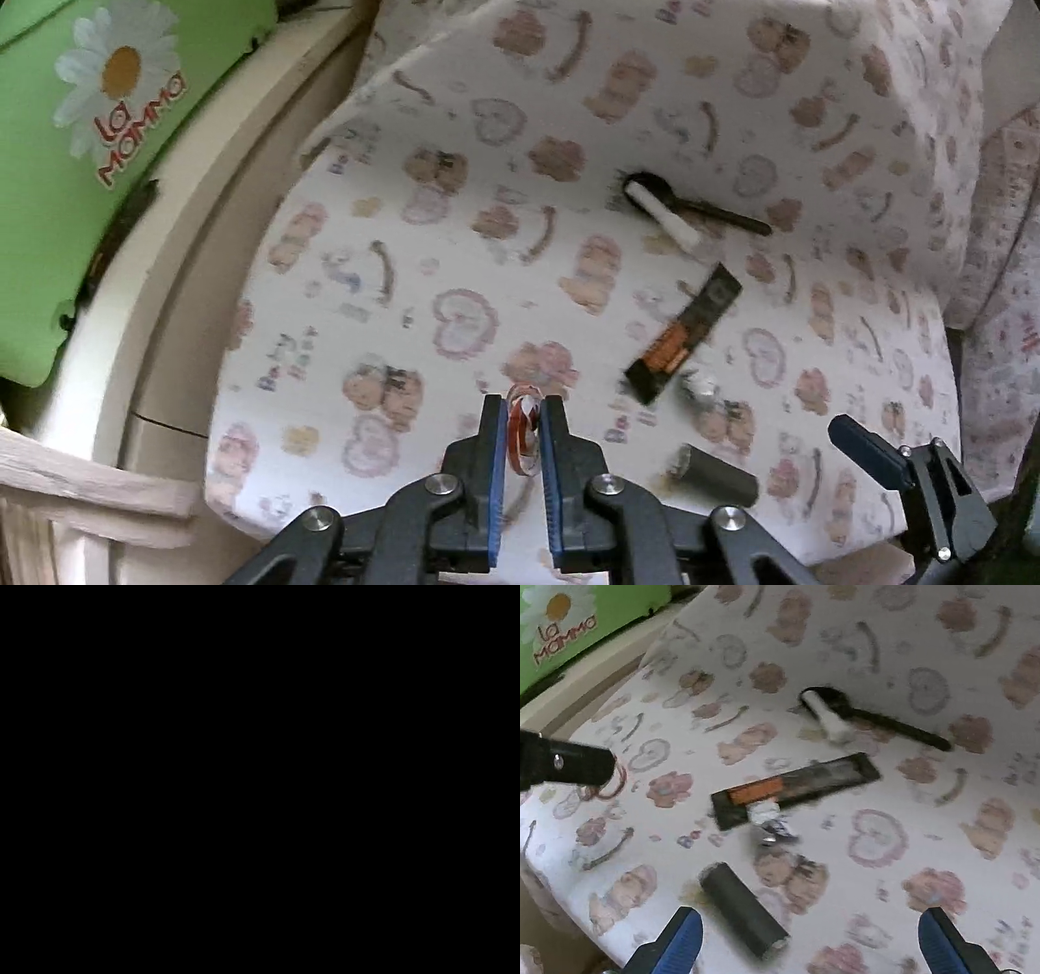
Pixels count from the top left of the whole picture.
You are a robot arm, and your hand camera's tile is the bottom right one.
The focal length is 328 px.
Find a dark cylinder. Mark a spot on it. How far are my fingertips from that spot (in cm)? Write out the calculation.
Where the fingertips would meet: at (814, 913), depth ≈ 12.9 cm
Dark cylinder: at (742, 912), depth ≈ 13.6 cm
Forward = object depth - fingertip depth = 13.6 - 12.9 = 0.7 cm
Right of the fingertips ≈ -3.1 cm
Down from the fingertips ≈ 0.2 cm
Distance = sqrt(forward^2 + right^2 + down^2) = sqrt(0.7^2 + (-3.1)^2 + 0.2^2) = 3.2 cm
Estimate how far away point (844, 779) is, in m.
0.192
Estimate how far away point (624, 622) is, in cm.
34.6
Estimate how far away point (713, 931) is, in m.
0.143
